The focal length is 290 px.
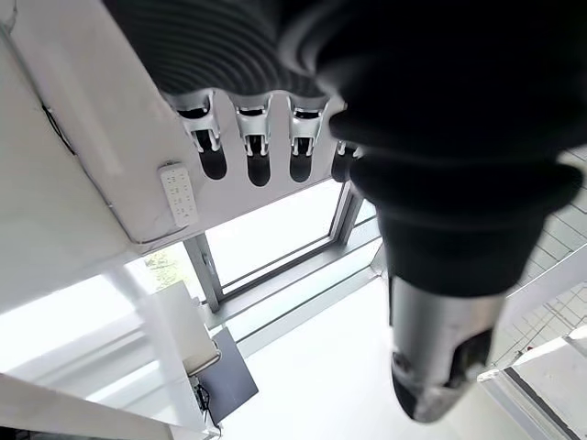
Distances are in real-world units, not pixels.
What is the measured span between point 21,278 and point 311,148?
235mm

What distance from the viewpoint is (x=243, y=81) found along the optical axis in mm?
75

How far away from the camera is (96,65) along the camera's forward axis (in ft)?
1.752

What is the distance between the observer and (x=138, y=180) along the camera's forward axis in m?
0.740

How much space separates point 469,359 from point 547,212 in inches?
1.73

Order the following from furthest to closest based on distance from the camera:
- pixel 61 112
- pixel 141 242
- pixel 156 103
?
pixel 141 242
pixel 156 103
pixel 61 112

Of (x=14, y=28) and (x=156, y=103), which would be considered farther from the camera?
(x=156, y=103)

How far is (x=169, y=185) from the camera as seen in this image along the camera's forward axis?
783 millimetres

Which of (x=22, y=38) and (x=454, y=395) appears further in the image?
(x=22, y=38)

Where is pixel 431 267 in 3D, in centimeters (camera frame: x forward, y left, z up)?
(6.2, -2.9, -0.7)

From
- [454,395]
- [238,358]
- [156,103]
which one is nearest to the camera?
[454,395]

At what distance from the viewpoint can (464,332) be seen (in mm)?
69

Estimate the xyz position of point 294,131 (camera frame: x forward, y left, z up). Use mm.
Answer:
(151, 2, 55)

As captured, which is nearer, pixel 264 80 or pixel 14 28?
pixel 264 80

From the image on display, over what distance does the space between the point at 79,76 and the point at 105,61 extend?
0.055 metres

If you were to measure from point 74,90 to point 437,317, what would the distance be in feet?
2.358

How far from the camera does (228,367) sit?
1291 mm

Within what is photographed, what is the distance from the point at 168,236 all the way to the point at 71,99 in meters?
0.469

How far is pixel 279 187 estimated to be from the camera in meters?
1.087

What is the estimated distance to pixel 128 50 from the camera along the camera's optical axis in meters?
0.547

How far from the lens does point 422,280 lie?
0.212ft

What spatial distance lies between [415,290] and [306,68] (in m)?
0.056

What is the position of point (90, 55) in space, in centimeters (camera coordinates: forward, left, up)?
(51.8, 37.7, 32.8)
